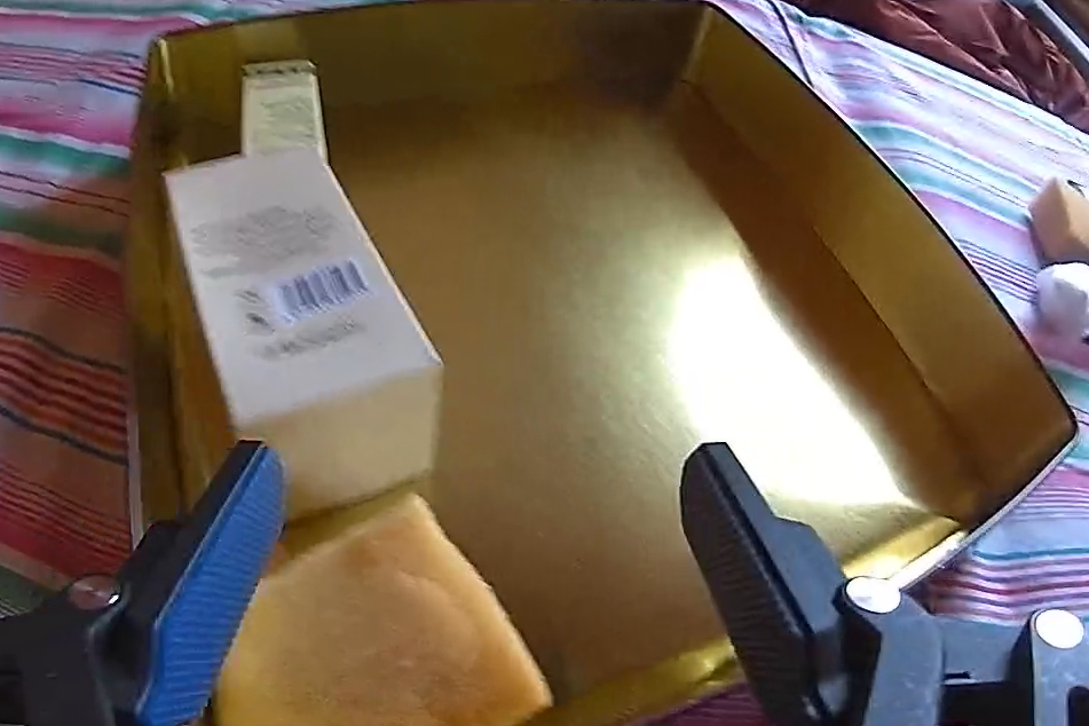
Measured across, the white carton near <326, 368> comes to 5 centimetres.
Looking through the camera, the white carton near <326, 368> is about 15 centimetres away.
